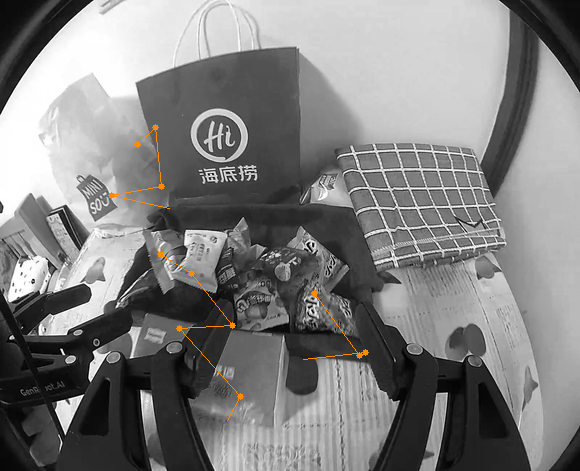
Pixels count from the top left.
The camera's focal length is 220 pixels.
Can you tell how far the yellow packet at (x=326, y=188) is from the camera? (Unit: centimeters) 35.3
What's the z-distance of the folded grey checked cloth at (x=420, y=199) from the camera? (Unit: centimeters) 33.4
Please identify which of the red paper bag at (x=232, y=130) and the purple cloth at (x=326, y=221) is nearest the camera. red paper bag
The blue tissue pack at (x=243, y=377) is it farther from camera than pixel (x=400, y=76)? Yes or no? no
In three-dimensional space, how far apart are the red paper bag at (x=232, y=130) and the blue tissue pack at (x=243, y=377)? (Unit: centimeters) 28.5
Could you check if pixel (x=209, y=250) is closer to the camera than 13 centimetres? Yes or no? no
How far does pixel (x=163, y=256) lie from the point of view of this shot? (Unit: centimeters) 23.7
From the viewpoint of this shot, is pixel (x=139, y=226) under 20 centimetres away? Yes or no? no
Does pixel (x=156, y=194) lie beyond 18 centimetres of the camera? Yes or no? yes
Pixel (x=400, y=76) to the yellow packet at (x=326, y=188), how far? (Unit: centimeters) 25.4
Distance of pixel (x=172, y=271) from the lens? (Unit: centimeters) 22.7
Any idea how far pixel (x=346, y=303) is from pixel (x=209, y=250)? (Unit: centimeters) 16.1
